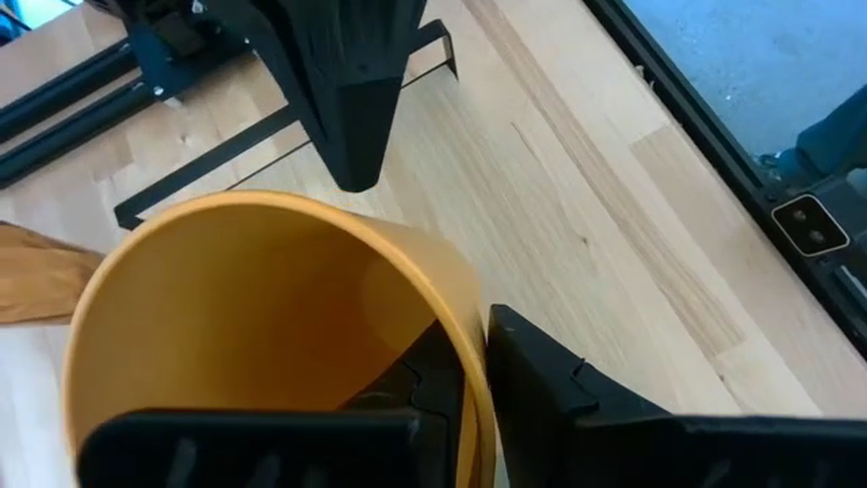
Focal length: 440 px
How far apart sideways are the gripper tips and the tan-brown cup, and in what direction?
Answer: left 66 millimeters
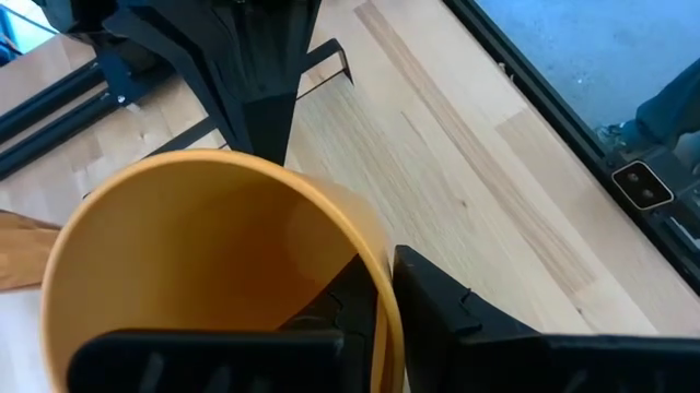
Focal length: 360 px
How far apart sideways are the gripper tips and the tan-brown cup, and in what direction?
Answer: left 67 millimeters
